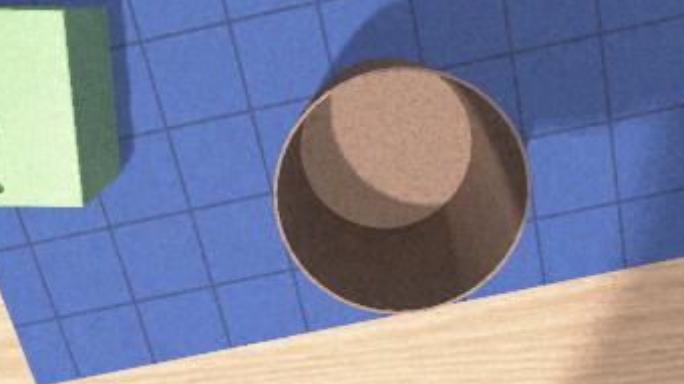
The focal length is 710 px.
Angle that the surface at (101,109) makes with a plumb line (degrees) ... 0
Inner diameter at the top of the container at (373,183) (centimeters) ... 8.1
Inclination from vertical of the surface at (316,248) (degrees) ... 3
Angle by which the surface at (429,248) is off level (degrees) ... 87
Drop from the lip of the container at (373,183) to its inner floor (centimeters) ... 7.6
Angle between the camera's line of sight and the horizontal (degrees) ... 74
